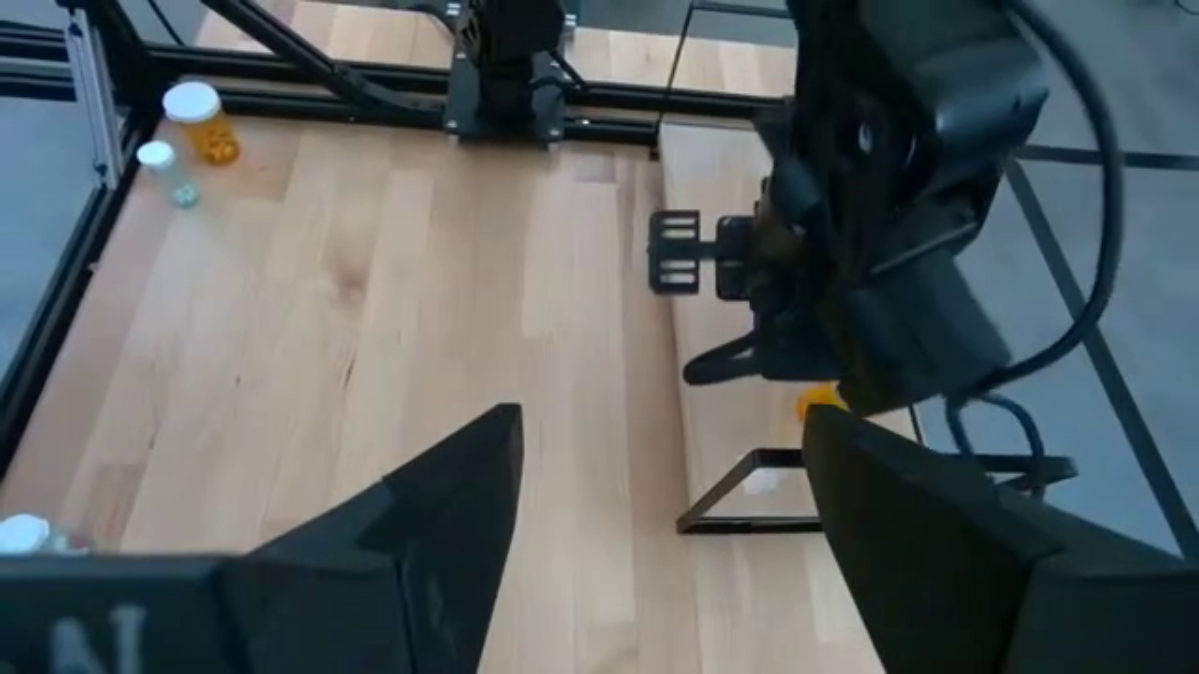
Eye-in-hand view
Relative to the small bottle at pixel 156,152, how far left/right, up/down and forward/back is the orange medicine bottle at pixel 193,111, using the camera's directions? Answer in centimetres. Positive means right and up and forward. 1.9, 4.4, 2.2
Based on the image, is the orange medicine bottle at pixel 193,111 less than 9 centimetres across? Yes
